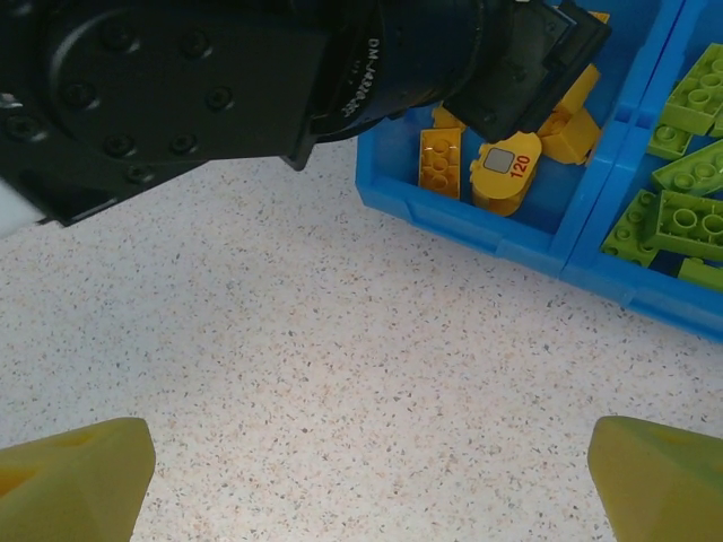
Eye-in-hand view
Assess if pixel (x=139, y=466) is at a larger distance from the camera than pixel (x=31, y=510). Return a boolean.
true
Estimate depth: pixel (x=26, y=369).
39.1 centimeters
How do pixel (x=271, y=414) and pixel (x=224, y=123) compare, which is closer to the camera?
pixel (x=224, y=123)
Judging from the image, how far is pixel (x=26, y=369) from pixel (x=224, y=123)?
41.2 centimeters
Give me the depth of pixel (x=303, y=470).
31.1 centimeters
what depth is pixel (x=298, y=329) at
35.0 centimeters
